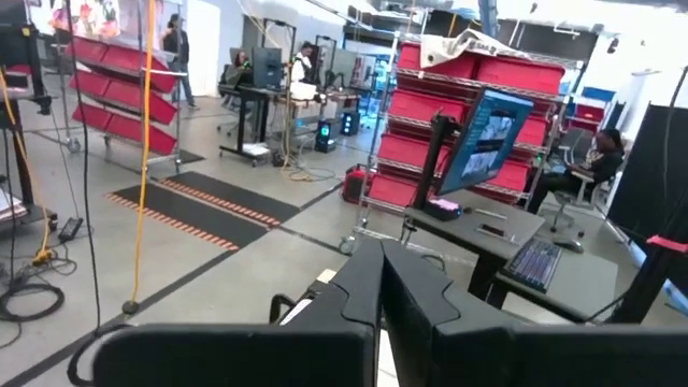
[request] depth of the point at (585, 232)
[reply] 4.401 meters
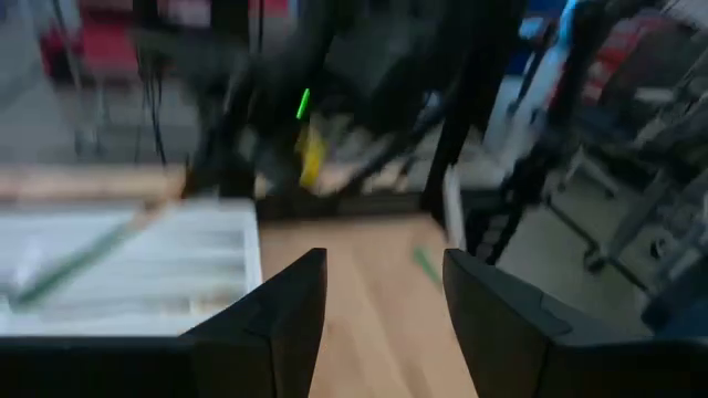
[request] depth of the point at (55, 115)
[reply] 2.409 meters
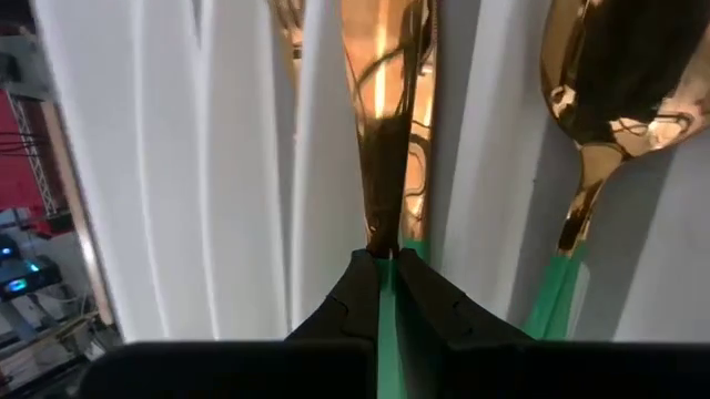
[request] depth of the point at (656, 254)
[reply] 0.097 meters
